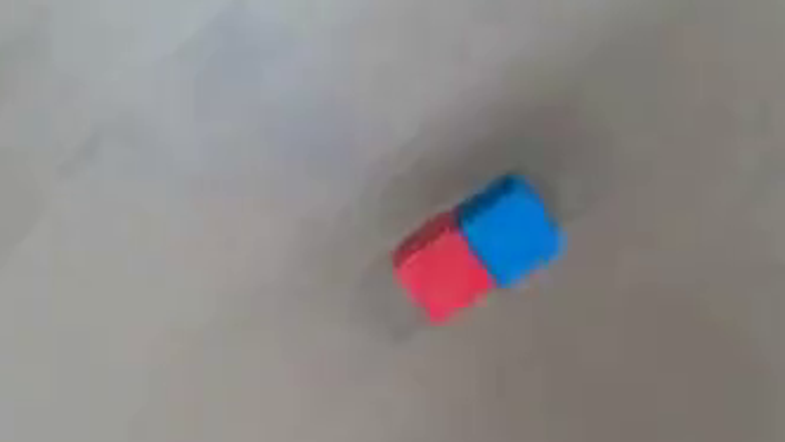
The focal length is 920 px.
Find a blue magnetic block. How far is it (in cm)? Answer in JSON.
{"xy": [511, 232], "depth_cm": 41.3}
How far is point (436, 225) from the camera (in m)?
0.43
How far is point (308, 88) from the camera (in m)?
0.42
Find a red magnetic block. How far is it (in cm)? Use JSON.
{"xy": [438, 268], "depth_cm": 41.6}
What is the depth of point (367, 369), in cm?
46.7
